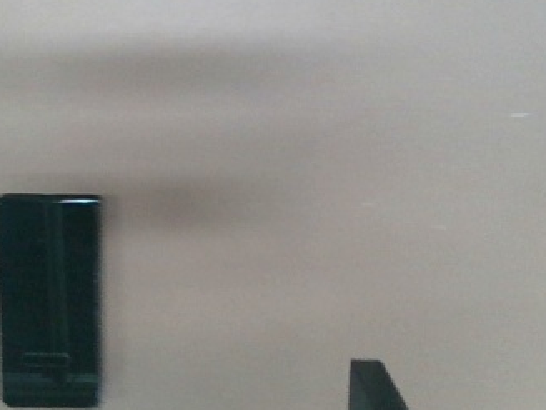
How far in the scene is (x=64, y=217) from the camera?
426 millimetres

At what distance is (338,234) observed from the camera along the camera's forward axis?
46.5 centimetres

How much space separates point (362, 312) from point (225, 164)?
15.1 centimetres

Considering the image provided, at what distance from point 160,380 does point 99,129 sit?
0.631 ft

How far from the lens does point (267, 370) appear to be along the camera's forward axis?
1.610ft

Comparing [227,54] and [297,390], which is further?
[297,390]

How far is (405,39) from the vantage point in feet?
1.406

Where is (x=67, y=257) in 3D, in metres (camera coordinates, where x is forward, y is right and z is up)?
(0.436, -0.141, -0.036)

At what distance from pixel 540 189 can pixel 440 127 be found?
89 millimetres

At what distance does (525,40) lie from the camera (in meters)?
0.441

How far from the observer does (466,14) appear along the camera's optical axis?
1.409 feet

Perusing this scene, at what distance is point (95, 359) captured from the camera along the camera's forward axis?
46.2 centimetres

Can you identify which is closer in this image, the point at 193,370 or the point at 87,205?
the point at 87,205

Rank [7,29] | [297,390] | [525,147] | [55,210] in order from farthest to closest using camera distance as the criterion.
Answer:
1. [297,390]
2. [525,147]
3. [55,210]
4. [7,29]

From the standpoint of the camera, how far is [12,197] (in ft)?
1.372

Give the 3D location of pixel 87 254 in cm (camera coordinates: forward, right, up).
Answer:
(43.7, -12.7, -3.3)

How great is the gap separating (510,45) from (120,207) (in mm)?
285

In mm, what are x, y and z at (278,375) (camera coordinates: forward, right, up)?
(493, 3, -125)

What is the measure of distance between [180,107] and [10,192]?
0.129 m

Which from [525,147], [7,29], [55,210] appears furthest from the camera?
[525,147]

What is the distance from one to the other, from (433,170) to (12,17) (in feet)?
0.987

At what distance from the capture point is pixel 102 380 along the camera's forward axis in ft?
1.547

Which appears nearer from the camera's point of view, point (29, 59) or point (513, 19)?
point (29, 59)
